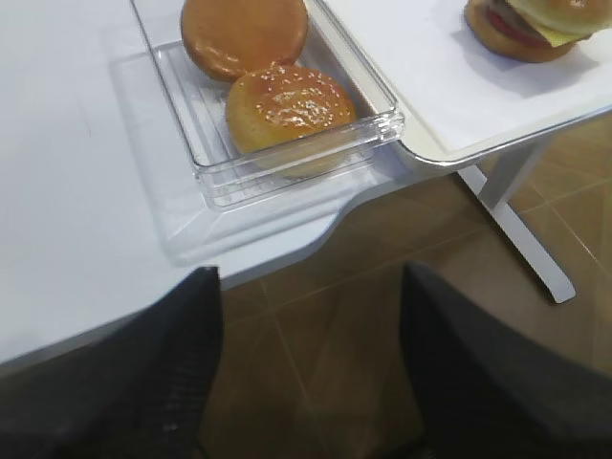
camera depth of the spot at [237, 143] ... 12.6 inches
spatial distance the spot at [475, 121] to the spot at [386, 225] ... 32.8 inches
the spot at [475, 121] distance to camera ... 14.0 inches
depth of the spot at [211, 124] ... 13.8 inches
